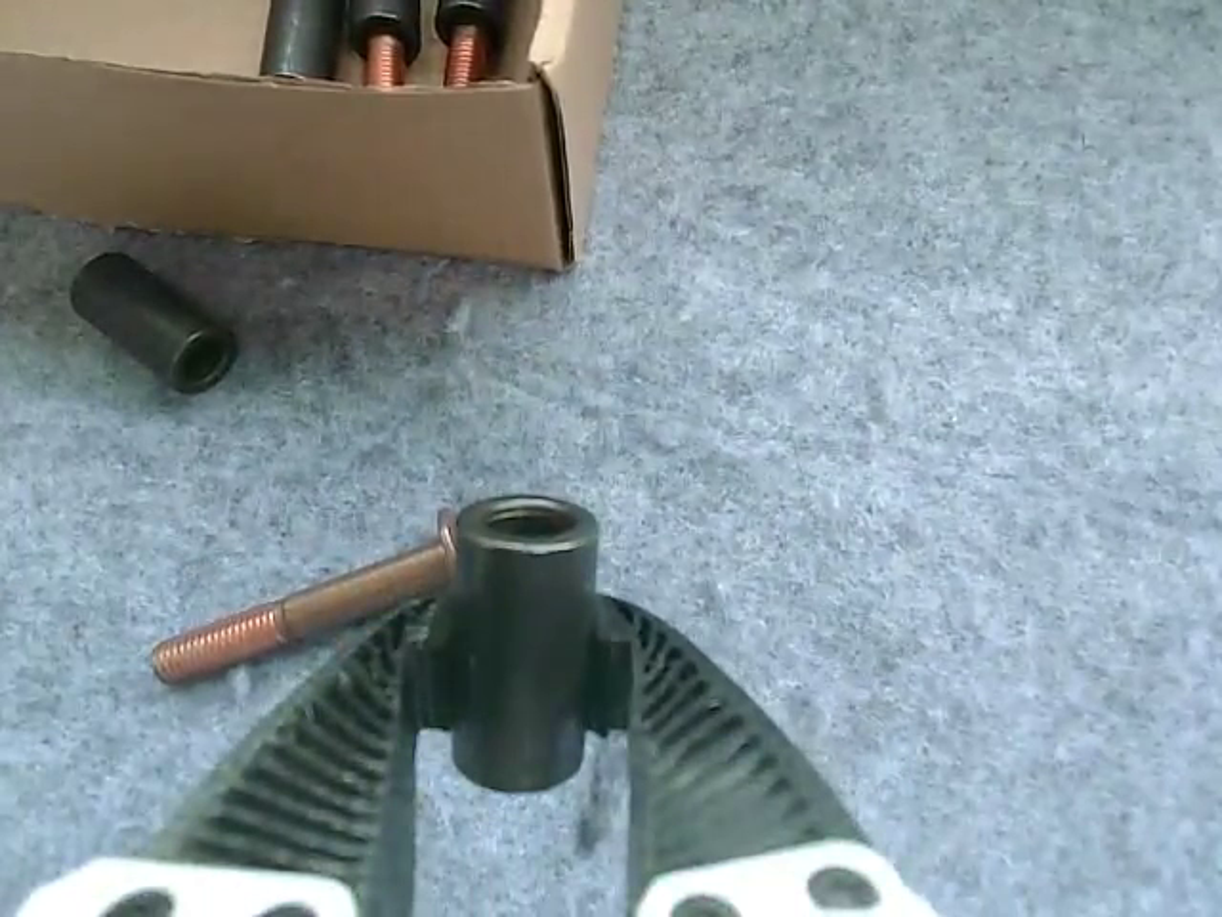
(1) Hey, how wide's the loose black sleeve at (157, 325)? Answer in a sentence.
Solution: The real-world width of the loose black sleeve at (157, 325) is close to 1.8 cm.
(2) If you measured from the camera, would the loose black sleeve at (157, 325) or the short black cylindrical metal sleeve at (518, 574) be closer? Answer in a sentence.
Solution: Between the loose black sleeve at (157, 325) and the short black cylindrical metal sleeve at (518, 574), the one that comes first in depth is the short black cylindrical metal sleeve.
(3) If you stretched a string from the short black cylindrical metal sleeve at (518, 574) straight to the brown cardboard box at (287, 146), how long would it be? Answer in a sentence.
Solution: The brown cardboard box lies at a distance from the short black cylindrical metal sleeve at (518, 574) of about 10.8 cm.
